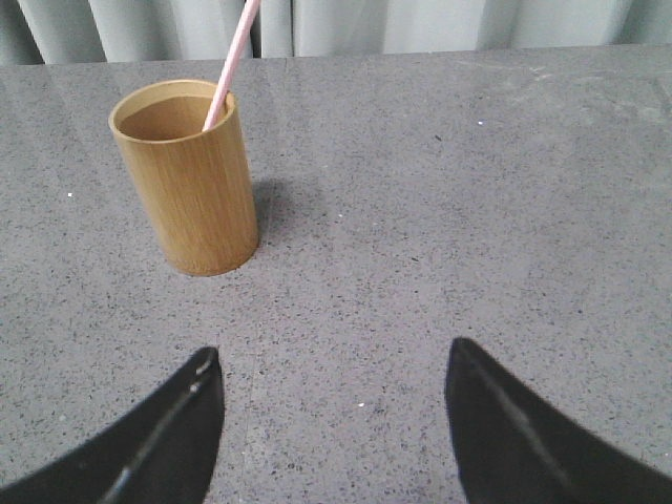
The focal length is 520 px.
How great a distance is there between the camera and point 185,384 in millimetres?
93

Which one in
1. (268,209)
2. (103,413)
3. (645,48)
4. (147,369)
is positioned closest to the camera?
(103,413)

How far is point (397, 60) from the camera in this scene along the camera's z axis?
2.154 feet

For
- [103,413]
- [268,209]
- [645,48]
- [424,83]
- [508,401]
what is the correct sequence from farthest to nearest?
[645,48], [424,83], [268,209], [103,413], [508,401]

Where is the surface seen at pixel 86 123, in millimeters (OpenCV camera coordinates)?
(-271, -128, 574)

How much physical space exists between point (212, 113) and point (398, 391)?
0.734 ft

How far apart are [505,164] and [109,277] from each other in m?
0.372

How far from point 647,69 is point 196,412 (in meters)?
0.706

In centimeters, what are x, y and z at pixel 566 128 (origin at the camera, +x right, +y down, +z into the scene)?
(24.4, -11.6, 54.3)

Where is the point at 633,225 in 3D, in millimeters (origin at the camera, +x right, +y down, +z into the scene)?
(255, -12, 441)

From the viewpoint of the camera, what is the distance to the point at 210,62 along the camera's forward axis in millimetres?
666

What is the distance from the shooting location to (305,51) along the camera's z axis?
67.4 cm

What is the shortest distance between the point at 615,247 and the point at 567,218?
44 millimetres

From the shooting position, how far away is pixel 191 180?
0.339 metres

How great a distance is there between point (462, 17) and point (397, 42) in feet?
0.298

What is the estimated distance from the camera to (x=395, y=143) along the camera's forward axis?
535 millimetres

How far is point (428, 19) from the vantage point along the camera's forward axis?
66.6 cm

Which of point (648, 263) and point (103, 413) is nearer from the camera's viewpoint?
point (103, 413)

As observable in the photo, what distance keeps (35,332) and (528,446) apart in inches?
15.47

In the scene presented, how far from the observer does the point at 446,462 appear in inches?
12.06

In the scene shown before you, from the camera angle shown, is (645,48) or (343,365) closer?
(343,365)

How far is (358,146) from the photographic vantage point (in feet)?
1.746

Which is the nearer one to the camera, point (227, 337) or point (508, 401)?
point (508, 401)
